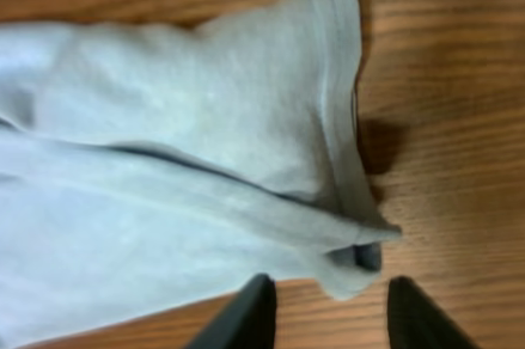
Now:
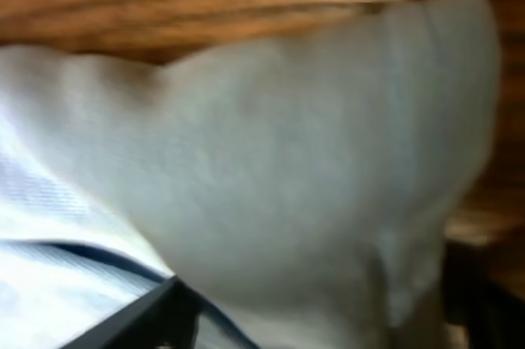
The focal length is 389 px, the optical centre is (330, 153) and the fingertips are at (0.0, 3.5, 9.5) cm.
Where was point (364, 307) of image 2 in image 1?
[313, 139]
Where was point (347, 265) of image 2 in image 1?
[303, 114]
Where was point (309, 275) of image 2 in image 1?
[285, 116]
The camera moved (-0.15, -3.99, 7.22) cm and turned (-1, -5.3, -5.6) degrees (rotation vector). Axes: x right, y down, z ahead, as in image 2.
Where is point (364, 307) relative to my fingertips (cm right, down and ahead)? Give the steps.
Same point in image 1: (313, 139)
Lens distortion: small
Without the rotation = (313, 139) rotated by (1, 5.3, 5.6) degrees = (351, 132)
Parallax in y = 132 − 307 = -175 px
Pixels from centre = 132 − 153 = -21 px
Depth = (focal length × move down − pixels from centre × move ahead) ÷ parallax = (389 × (-3.99) − (-21) × 7.22) ÷ (-175) = (-1552.11 − (-151.62)) ÷ (-175) = -1400.49 ÷ (-175) = 8.0 cm
Right of the camera = (x − centre x) × depth ÷ focal length = (364 − 330) × 8.0 ÷ 389 = 0.7 cm
Down from the camera = (y − centre y) × depth ÷ focal length = (307 − 153) × 8.0 ÷ 389 = 3.2 cm
Offset = (right, down, depth) − fingertips = (0.7, 3.2, 8.0) − (0.0, 3.5, 9.5) = (0.7, -0.3, -1.5) cm
Between the fingers? yes
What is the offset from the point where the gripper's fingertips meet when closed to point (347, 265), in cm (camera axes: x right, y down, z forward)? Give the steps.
Same point in image 1: (303, 114)
Lens distortion: small
Without the rotation = (303, 114) rotated by (1, 5.3, 5.6) degrees = (343, 107)
Parallax in y = 107 − 265 = -158 px
Pixels from centre = 107 − 153 = -46 px
Depth = (focal length × move down − pixels from centre × move ahead) ÷ parallax = (389 × (-3.99) − (-46) × 7.22) ÷ (-158) = (-1552.11 − (-332.12)) ÷ (-158) = -1219.99 ÷ (-158) = 7.7 cm
Right of the camera = (x − centre x) × depth ÷ focal length = (347 − 330) × 7.7 ÷ 389 = 0.3 cm
Down from the camera = (y − centre y) × depth ÷ focal length = (265 − 153) × 7.7 ÷ 389 = 2.2 cm
Offset = (right, down, depth) − fingertips = (0.3, 2.2, 7.7) − (0.0, 3.5, 9.5) = (0.3, -1.3, -1.8) cm
Between the fingers? no
